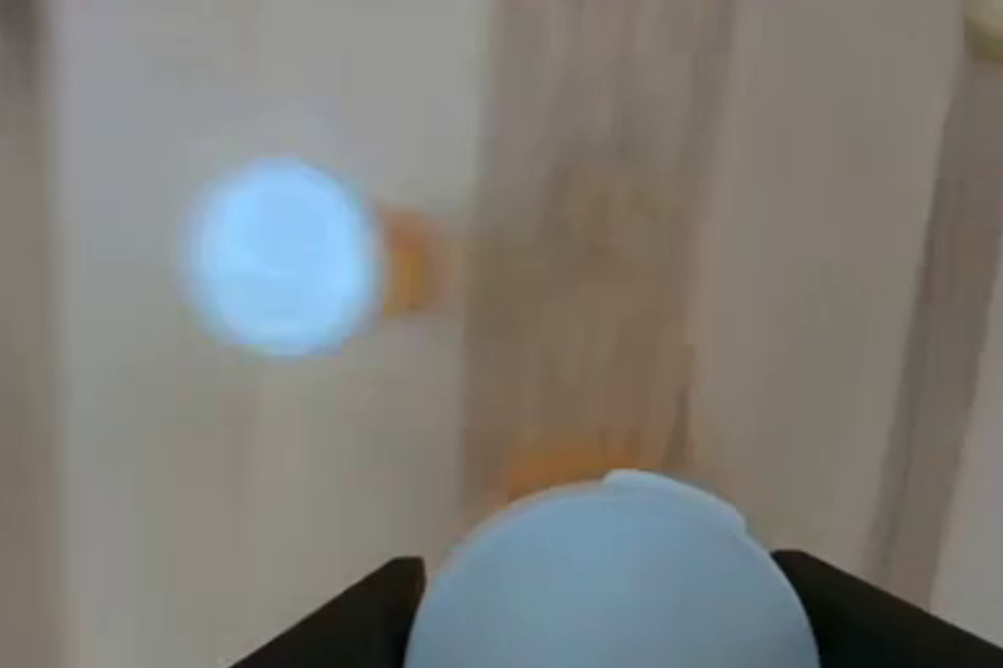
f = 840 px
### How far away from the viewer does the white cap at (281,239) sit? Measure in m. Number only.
0.111

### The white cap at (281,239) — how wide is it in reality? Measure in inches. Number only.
1.0

